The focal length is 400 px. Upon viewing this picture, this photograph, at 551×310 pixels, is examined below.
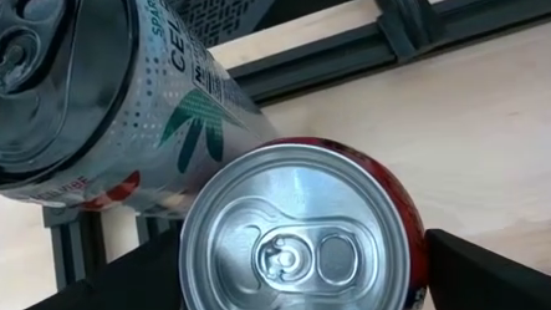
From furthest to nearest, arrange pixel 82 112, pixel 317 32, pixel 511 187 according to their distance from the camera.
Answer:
pixel 317 32 → pixel 511 187 → pixel 82 112

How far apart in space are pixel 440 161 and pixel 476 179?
0.060ft

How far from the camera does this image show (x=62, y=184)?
0.267ft

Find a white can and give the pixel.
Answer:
[30,69]

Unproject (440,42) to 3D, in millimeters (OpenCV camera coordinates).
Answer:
(81, -55, 202)

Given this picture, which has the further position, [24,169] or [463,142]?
[463,142]

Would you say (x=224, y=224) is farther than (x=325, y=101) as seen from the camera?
No

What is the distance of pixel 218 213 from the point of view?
0.091m

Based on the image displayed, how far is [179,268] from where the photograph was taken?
3.62 inches

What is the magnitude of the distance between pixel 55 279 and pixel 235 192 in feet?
0.648

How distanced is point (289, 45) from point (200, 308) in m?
0.175

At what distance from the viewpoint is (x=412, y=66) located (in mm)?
207

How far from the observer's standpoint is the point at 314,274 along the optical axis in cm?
8.4

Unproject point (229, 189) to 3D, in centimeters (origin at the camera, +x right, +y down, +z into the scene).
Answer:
(-1.1, 0.8, 9.1)

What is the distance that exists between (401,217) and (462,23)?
15.6 centimetres

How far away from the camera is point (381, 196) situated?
8.4 cm

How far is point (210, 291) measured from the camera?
0.288 ft

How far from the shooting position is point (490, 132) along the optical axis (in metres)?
0.194

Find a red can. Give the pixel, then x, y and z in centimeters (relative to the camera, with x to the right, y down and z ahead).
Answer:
[290,280], at (0.3, 2.7, 8.5)
